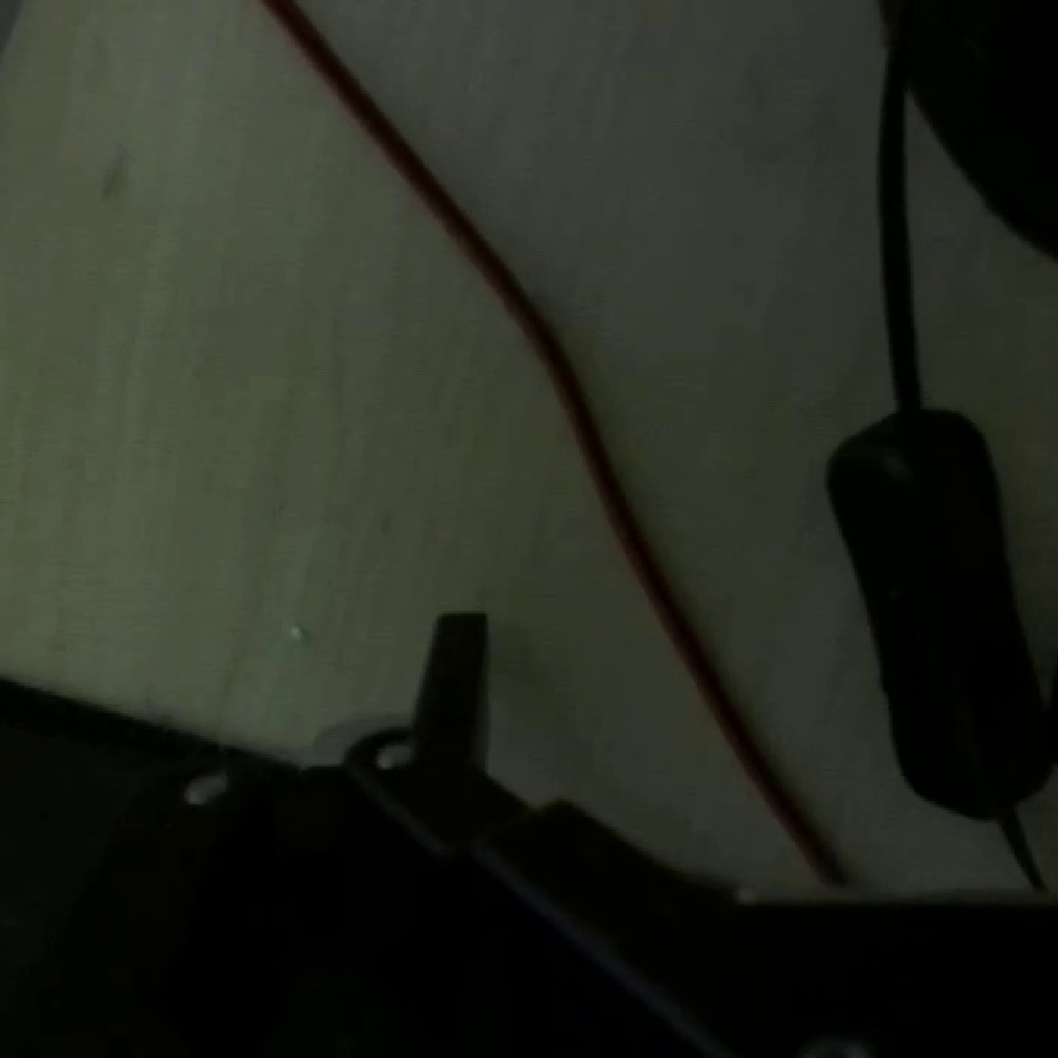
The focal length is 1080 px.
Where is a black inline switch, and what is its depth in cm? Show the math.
Location: (908, 475)
Opposite edges: (894, 415), (998, 815)
Size in pixels = √((998 - 894)² + (815 - 415)²) = 413 px
Actual size ≈ 6.0 cm
Distance from the camera = focal length × actual size / size in pixels = 1080 × 6.0 / 413 = 15.7 cm
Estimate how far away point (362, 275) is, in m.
0.151
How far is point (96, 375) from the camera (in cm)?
15.1
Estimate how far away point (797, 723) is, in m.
0.168
